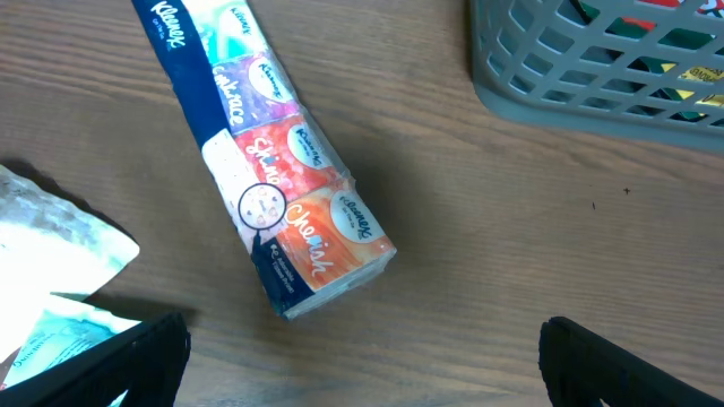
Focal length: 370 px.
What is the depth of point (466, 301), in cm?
25.9
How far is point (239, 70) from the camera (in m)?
0.237
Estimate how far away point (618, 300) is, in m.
0.273
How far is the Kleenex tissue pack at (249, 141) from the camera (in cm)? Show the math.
Actual span ≈ 7.1 cm
Endpoints: (205, 162), (309, 114)
Span in the image = √((309 − 205)² + (162 − 114)²) = 115 px
Distance from the camera = focal length × actual span / span in the image = 370 × 7.1 / 115 = 22.8 cm
